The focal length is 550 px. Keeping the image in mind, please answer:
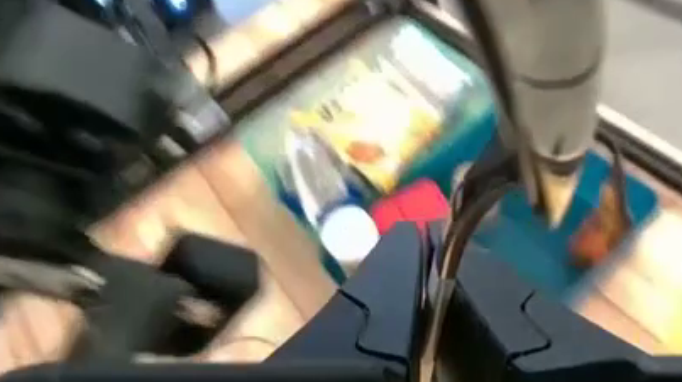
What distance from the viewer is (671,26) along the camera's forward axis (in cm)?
170.4

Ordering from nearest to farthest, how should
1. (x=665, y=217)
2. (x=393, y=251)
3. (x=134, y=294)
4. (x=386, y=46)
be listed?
(x=393, y=251), (x=134, y=294), (x=665, y=217), (x=386, y=46)

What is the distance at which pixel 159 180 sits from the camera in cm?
73.0

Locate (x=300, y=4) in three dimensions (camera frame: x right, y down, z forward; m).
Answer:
(-0.062, -0.290, 0.844)

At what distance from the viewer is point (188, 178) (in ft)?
2.35

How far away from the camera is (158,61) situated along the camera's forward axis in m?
0.19

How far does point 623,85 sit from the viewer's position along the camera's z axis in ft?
5.32

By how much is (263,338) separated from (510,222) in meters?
0.27

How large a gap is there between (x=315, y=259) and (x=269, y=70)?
0.31m

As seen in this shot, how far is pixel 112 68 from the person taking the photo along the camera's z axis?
179mm

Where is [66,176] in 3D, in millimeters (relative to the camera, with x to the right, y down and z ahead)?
(-95, -5, 199)

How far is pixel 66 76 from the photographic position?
16.9cm

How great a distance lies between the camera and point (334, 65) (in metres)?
0.75

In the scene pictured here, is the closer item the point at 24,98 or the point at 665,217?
the point at 24,98

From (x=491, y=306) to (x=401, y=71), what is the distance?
570 millimetres

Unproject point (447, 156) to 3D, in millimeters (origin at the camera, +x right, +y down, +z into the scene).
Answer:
(107, -35, 545)

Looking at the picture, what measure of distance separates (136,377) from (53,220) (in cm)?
17.9

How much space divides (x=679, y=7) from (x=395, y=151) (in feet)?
5.65

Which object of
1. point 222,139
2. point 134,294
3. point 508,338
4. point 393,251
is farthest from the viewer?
point 222,139

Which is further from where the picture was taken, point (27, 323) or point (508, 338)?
point (27, 323)

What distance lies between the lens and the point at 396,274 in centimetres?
8.2

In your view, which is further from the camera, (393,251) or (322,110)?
(322,110)
